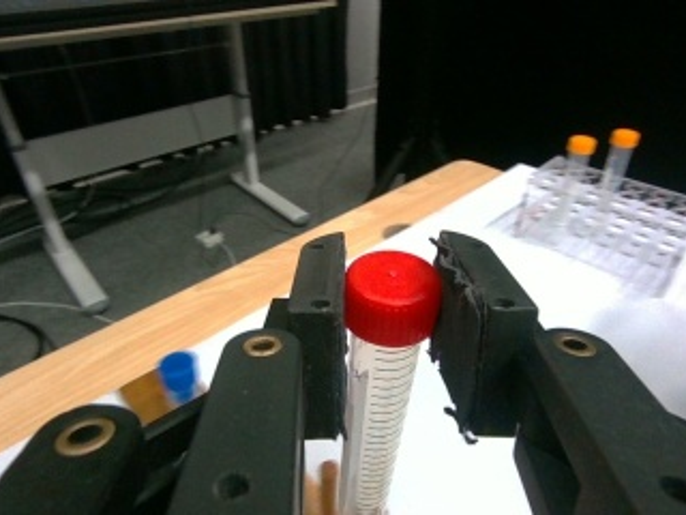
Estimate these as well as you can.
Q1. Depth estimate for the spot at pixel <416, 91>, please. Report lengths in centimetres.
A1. Approximately 149.4cm.

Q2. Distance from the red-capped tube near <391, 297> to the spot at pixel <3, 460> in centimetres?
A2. Approximately 33.5cm.

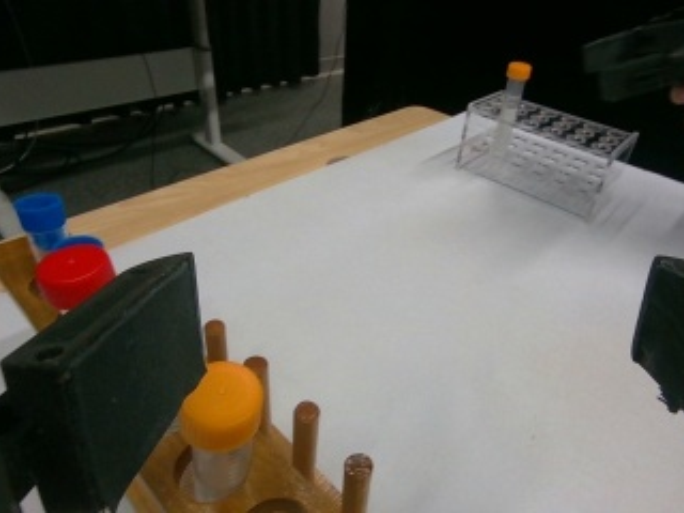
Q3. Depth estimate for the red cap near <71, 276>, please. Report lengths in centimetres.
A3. Approximately 14.6cm.

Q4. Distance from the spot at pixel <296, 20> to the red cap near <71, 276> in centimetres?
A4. Approximately 261.3cm.

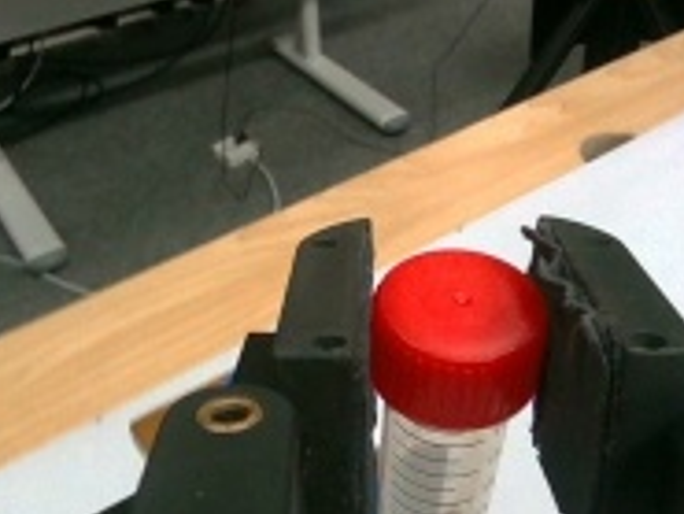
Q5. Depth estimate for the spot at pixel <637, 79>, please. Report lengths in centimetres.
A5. Approximately 57.9cm.

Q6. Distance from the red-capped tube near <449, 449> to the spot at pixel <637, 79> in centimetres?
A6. Approximately 54.7cm.

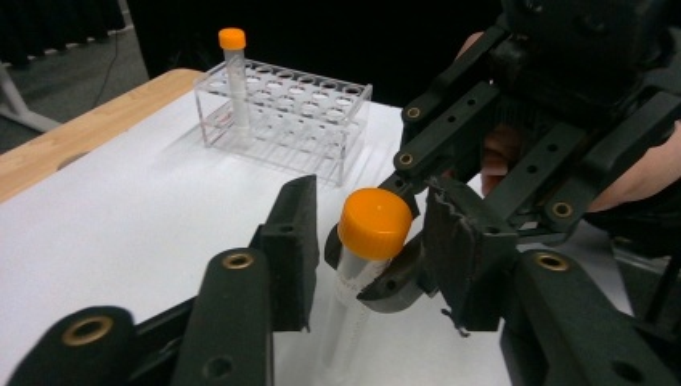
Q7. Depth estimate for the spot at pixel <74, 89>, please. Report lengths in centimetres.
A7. Approximately 165.6cm.

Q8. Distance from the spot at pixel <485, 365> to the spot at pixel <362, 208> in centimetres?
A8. Approximately 18.3cm.

